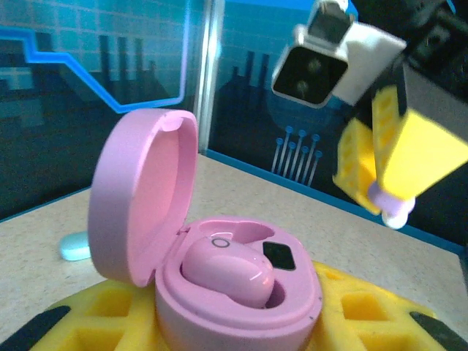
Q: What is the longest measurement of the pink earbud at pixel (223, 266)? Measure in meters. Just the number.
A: 0.020
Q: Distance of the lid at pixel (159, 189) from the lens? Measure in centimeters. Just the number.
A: 8.2
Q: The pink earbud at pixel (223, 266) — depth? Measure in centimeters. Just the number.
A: 6.0
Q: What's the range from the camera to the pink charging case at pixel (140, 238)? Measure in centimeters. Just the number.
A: 6.7
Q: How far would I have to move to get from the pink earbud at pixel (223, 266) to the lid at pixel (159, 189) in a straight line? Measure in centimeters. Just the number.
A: 3.3
